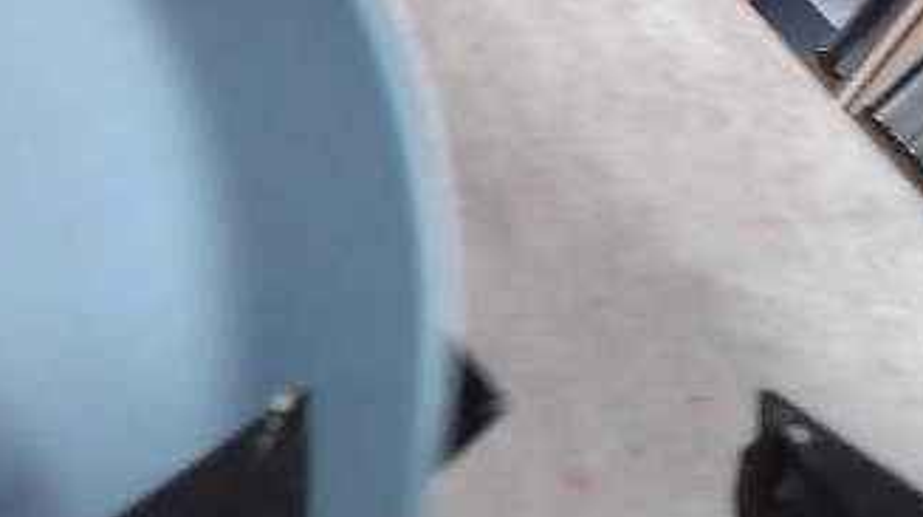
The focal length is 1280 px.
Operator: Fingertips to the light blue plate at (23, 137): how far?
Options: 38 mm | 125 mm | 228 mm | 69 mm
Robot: 125 mm
